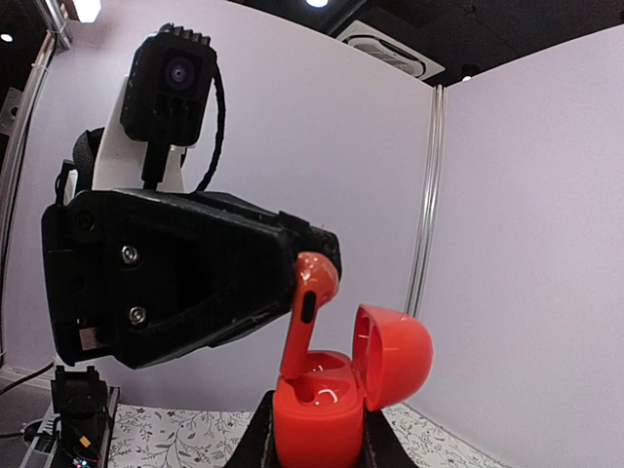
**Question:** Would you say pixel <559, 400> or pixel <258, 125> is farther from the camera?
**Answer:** I think pixel <258, 125>.

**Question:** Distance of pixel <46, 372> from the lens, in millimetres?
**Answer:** Estimated at 499 mm.

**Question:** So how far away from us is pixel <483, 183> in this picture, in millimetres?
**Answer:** Approximately 755 mm.

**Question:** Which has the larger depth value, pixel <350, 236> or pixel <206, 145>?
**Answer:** Farther: pixel <350, 236>

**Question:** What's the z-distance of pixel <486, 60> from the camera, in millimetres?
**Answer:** 2145 mm or so.

